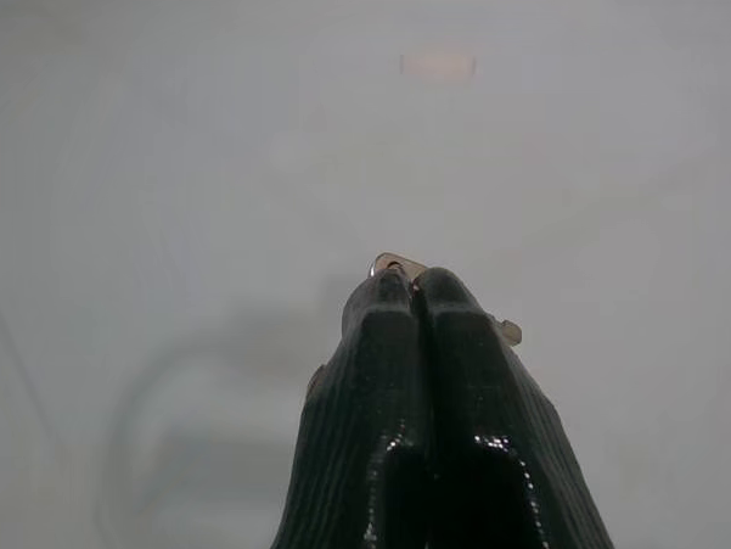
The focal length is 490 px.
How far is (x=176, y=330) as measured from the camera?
152mm

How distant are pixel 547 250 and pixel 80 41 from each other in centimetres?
32.7

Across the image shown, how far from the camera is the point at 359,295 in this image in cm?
9.5

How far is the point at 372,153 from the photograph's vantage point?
0.756ft

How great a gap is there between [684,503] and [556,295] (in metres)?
0.069

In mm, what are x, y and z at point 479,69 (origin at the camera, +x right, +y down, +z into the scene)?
(72, -129, 308)

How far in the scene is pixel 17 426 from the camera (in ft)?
0.421

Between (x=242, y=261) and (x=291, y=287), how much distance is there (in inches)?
0.89

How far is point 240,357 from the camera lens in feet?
0.478

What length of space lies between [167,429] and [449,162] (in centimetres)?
16.1

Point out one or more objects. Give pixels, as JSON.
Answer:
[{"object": "keys", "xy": [392, 259]}]

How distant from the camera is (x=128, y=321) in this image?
0.154 m

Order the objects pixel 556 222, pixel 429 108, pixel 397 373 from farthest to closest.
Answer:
pixel 429 108 → pixel 556 222 → pixel 397 373

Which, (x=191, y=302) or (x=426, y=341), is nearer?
(x=426, y=341)

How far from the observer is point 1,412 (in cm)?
13.1

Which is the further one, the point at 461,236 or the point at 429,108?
the point at 429,108

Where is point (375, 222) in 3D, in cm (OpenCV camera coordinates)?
(0.4, -2.0, 19.2)

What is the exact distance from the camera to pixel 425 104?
0.270 meters
